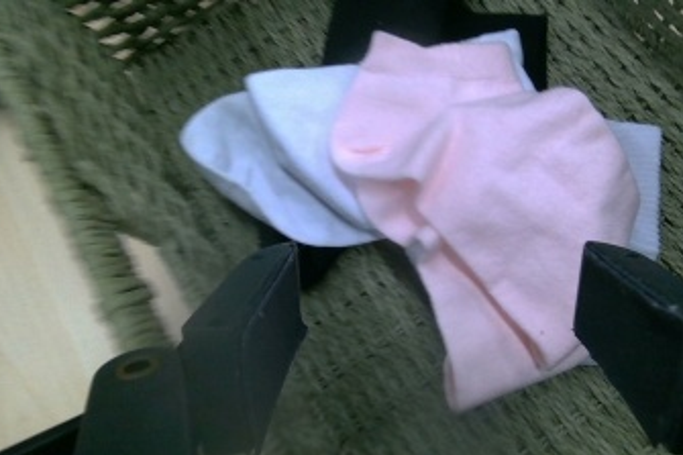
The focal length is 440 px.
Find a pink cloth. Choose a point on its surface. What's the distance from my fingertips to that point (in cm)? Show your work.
Where the fingertips would meet: at (434, 270), depth ≈ 11.2 cm
Pink cloth: at (482, 164), depth ≈ 17.5 cm
Forward = object depth - fingertip depth = 17.5 - 11.2 = 6.3 cm
Right of the fingertips ≈ 2.4 cm
Down from the fingertips ≈ -3.8 cm
Straight-line distance = √(forward² + right² + down²) = √(6.3² + 2.4² + (-3.8)²) = 7.7 cm
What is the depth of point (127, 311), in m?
0.103
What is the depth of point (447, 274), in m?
0.174
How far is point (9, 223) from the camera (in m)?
0.241
